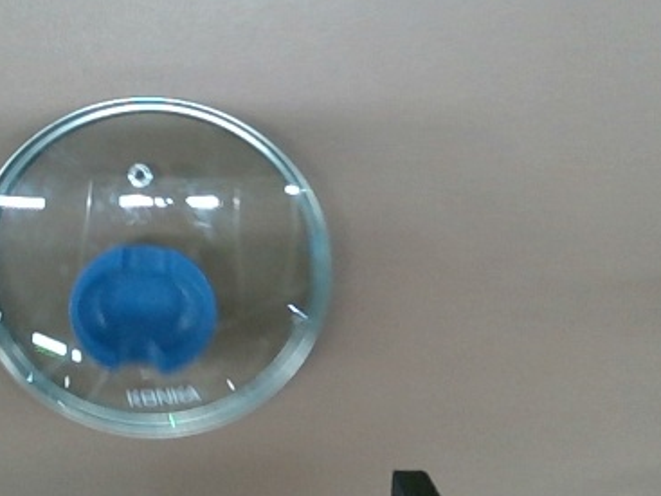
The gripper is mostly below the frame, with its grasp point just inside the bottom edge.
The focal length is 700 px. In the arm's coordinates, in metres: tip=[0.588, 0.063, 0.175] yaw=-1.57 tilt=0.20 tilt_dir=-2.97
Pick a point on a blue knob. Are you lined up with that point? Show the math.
Blue knob: pixel (141, 300)
Going straight down, the gripper lands at: (195, 278)
Error right in the picture ~ -0.023 m
Error up in the picture ~ -0.007 m
Picture right, in the arm's axes = (cos(yaw), sin(yaw)) = (cos(-1.57), sin(-1.57)) = (0.001, -1.000)
Picture up, in the arm's axes = (-sin(yaw), cos(yaw)) = (1.000, 0.001)
Move = error right * picture right + error up * picture up = -0.023 * (0.001, -1.000) + (-0.007) * (1.000, 0.001) = (-0.007, 0.023) m
Goal = tip + move = (0.588, 0.063) + (-0.007, 0.023) = (0.581, 0.086) m
Distance to move = sqrt((-0.007)**2 + 0.023**2) = 0.024 m
Lined up (within 0.02 m)? 0.024 >= 0.02, so no
